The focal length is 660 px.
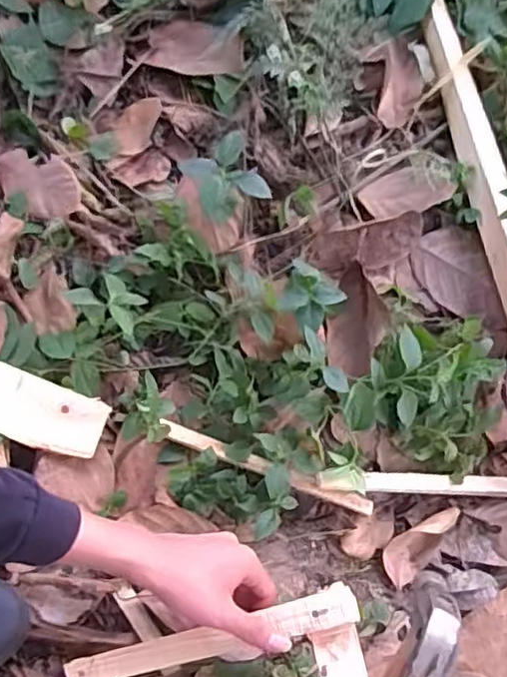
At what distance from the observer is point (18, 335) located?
647 millimetres

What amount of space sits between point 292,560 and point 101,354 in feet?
0.936

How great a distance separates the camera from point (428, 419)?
669 millimetres

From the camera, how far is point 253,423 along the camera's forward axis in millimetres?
653

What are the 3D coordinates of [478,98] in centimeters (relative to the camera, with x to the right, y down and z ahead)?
(22.5, -23.3, 75.2)

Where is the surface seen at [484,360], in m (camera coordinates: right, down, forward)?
(0.217, 0.028, 0.652)

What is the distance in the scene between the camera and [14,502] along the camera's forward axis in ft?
1.379

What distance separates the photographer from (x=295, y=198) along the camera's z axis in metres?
0.727

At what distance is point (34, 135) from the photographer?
0.740 m

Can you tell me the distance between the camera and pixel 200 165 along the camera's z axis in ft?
2.226

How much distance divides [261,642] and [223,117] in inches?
21.70

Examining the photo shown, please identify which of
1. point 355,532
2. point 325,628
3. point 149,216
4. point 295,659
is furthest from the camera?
point 149,216

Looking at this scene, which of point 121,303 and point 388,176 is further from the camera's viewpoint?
point 388,176

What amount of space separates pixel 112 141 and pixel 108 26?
132 mm

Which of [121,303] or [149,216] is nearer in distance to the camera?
[121,303]

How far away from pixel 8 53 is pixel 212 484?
0.498 m

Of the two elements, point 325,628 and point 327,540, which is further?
point 327,540

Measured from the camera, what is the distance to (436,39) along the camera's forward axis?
785 mm

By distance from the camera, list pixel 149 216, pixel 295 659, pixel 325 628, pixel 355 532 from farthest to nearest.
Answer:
pixel 149 216
pixel 355 532
pixel 295 659
pixel 325 628

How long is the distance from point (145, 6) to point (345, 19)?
0.731ft

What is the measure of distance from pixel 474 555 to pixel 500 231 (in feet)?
1.058

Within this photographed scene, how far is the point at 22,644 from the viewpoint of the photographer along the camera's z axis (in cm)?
55.6

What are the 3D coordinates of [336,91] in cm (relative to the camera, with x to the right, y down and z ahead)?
(8.4, -25.1, 77.1)
